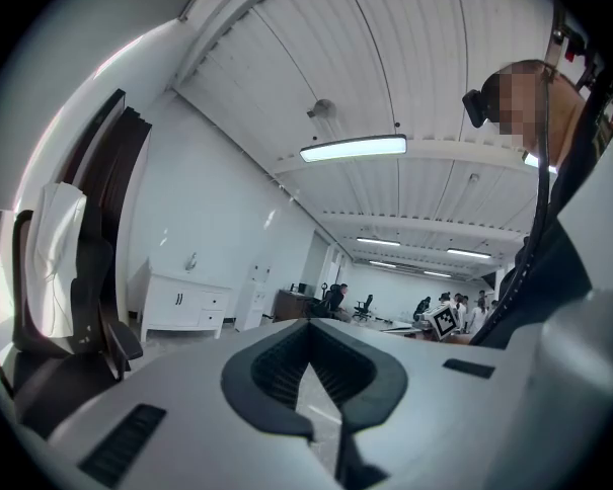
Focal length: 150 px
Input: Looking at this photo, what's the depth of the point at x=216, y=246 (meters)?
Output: 2.104 m
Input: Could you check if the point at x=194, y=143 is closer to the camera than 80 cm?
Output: no
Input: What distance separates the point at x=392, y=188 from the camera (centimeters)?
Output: 232.9 cm
